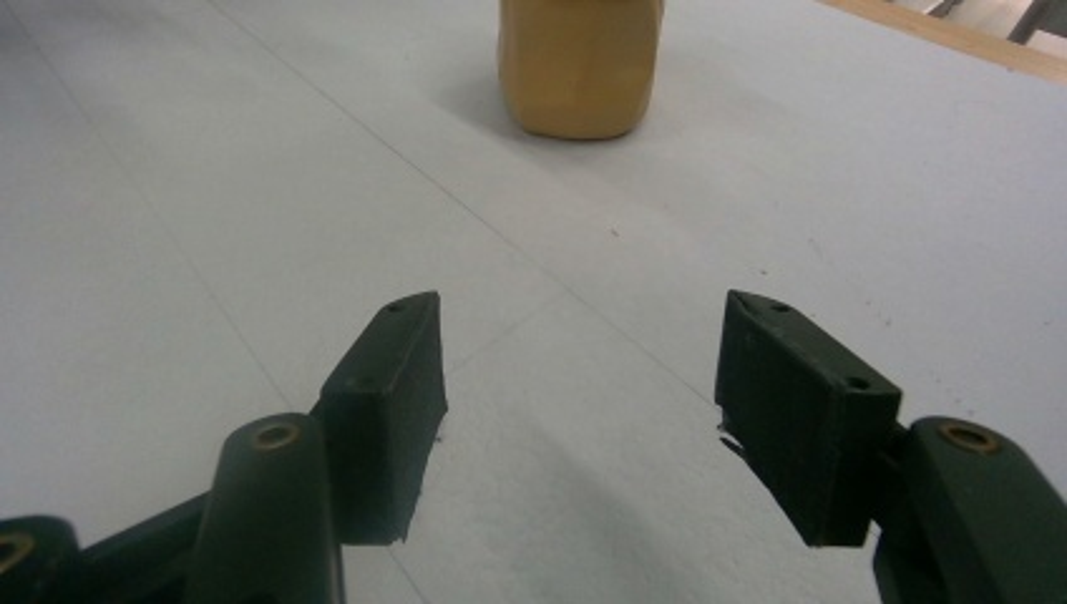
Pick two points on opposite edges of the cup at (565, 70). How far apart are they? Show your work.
Physical size ≈ 6.5 cm
Opposite edges: (499, 70), (653, 70)
Apparent size = 653 − 499 = 154 px
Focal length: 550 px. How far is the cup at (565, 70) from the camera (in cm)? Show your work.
Distance from the camera = focal length × physical size / apparent size = 550 × 6.5 / 154 = 23.2 cm
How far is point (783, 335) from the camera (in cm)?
8.3
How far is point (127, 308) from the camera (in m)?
0.180
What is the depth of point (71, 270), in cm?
19.0
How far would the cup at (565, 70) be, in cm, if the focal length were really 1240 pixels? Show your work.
Distance from the camera = focal length × physical size / apparent size = 1240 × 6.5 / 154 = 52.3 cm
